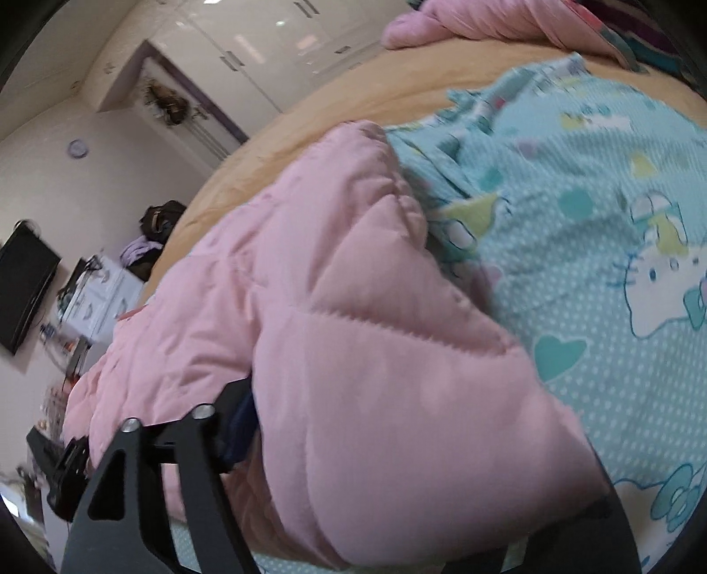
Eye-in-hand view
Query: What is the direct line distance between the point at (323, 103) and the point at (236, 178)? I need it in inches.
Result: I'd say 14.4 inches.
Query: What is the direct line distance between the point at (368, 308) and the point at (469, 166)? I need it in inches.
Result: I'd say 6.2 inches.
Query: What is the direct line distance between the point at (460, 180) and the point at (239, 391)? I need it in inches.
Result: I'd say 7.0 inches.
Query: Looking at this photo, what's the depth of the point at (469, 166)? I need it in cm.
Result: Maybe 17.1 centimetres.
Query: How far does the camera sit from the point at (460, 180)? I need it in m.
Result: Close to 0.166 metres.
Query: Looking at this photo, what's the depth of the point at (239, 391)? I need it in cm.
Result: Somewhere near 8.0 centimetres.
